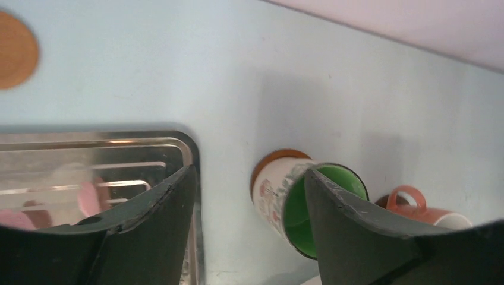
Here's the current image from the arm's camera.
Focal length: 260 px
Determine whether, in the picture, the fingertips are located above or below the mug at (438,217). Above
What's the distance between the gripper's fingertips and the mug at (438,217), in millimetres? ~303 millimetres
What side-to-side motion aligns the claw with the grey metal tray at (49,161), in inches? Left: 9.4 inches
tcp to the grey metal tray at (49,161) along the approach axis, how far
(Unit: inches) ~3.7 inches
